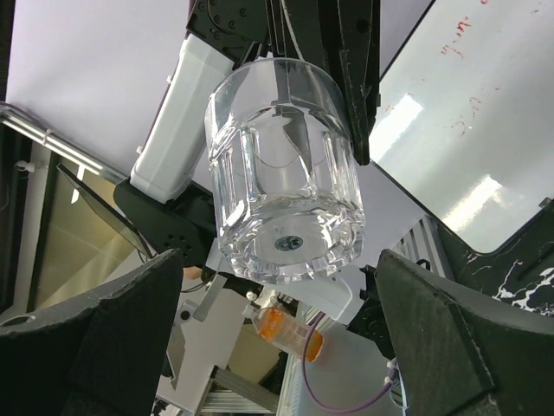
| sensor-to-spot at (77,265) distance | 316.9 cm |
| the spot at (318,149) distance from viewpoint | 14.7 cm |
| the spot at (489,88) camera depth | 43.3 cm |
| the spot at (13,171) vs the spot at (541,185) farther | the spot at (13,171) |
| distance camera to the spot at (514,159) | 41.5 cm |
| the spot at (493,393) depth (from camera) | 6.6 cm |
